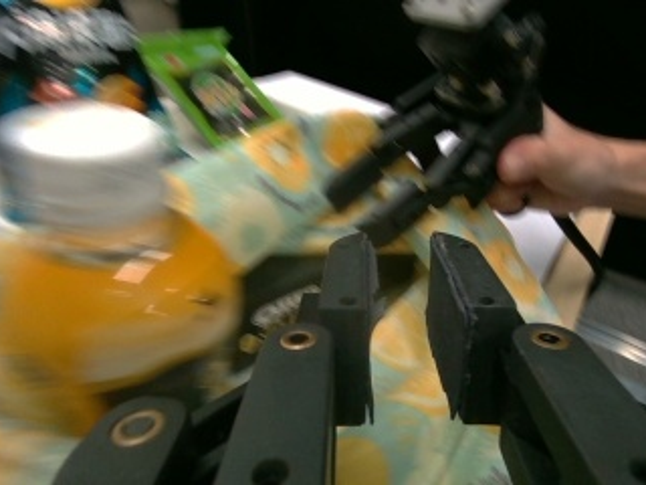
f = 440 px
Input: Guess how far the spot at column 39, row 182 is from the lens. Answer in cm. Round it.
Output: 10 centimeters
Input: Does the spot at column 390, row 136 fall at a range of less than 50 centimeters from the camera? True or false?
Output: true
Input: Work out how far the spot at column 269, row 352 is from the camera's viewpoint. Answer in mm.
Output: 70 millimeters
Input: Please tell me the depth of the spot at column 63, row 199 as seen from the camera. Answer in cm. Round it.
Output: 10 centimeters
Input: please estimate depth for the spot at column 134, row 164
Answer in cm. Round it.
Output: 10 centimeters
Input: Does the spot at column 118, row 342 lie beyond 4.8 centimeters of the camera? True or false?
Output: true
